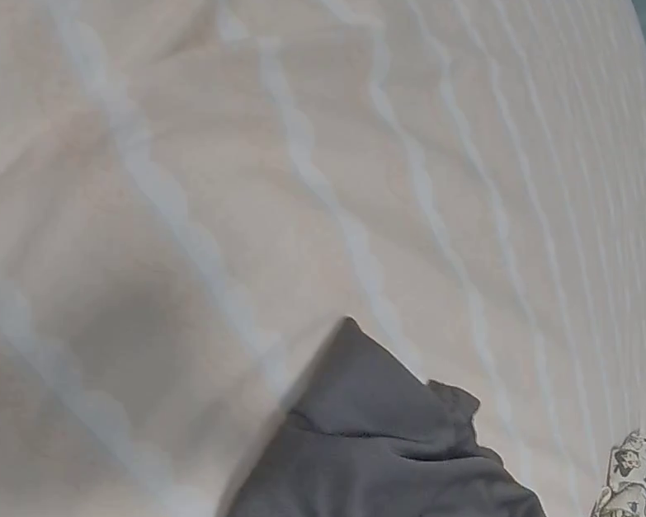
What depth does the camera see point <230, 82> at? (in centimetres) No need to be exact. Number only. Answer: 20
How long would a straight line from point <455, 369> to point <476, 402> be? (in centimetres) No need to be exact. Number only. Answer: 3
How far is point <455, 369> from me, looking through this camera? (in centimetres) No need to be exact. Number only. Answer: 28
